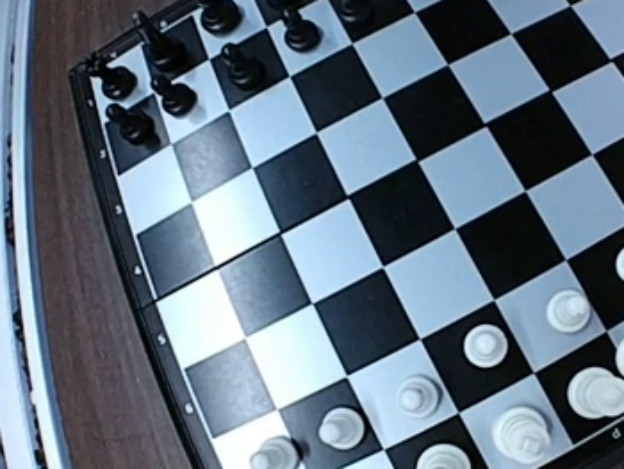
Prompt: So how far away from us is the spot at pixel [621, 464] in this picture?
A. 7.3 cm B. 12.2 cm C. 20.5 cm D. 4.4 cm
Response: C. 20.5 cm

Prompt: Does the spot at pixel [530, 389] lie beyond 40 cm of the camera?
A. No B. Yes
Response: A. No

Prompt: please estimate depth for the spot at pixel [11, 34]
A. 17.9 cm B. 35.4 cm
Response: B. 35.4 cm

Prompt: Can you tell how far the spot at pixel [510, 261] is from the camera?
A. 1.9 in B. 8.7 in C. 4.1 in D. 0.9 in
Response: B. 8.7 in

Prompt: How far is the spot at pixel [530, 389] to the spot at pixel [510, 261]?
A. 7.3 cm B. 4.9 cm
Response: B. 4.9 cm

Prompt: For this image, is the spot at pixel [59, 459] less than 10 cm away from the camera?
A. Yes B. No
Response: B. No

